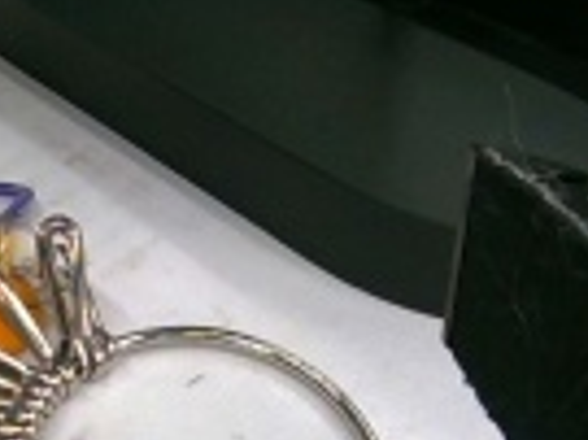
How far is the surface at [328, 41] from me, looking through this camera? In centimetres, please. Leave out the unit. 36.0
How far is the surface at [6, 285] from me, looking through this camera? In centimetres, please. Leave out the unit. 21.8
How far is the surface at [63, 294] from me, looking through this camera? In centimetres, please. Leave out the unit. 22.1
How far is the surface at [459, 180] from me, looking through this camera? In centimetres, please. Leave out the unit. 30.1
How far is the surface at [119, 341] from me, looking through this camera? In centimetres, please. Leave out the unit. 22.9
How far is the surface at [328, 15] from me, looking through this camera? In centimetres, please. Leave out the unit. 37.6
